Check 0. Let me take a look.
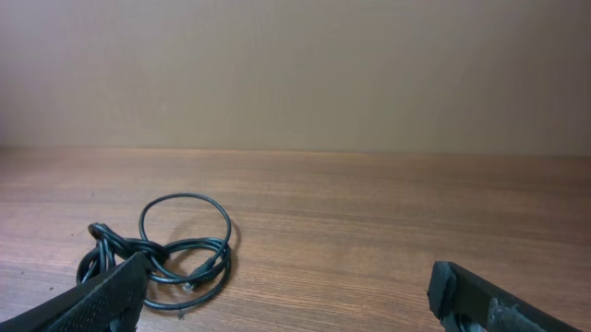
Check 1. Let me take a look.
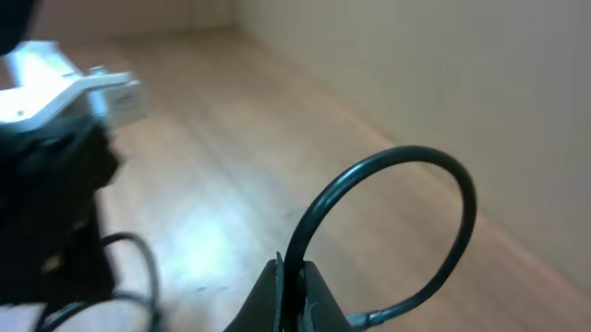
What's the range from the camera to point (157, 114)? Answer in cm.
43.6
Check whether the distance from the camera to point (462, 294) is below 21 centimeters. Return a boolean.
False
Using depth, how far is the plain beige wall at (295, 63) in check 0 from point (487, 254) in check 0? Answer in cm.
43.4
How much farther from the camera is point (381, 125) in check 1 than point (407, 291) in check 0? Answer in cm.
15.8
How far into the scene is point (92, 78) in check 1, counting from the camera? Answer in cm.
15.7
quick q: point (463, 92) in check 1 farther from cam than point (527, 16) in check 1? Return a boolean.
True
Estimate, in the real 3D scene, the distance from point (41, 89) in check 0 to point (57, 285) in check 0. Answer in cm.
60.3
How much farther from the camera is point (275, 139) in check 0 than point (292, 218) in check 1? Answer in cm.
32.3
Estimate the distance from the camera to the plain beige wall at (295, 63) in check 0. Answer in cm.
57.3
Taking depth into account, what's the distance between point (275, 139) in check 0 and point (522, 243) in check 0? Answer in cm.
45.6
